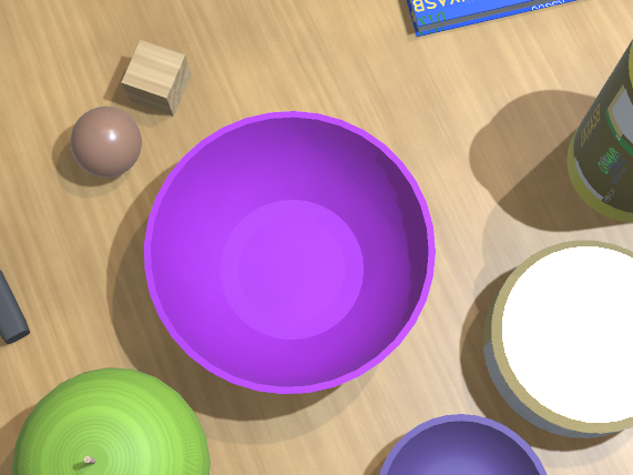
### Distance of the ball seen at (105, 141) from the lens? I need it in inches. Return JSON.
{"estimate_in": 19.7}

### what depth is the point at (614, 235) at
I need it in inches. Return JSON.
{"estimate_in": 20.5}

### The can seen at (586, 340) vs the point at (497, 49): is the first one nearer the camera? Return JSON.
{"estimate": true}

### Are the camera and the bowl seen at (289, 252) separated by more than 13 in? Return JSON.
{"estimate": true}

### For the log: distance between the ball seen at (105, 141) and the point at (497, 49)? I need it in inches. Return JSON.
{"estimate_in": 7.9}

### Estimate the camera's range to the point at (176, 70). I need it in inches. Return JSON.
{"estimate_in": 20.5}

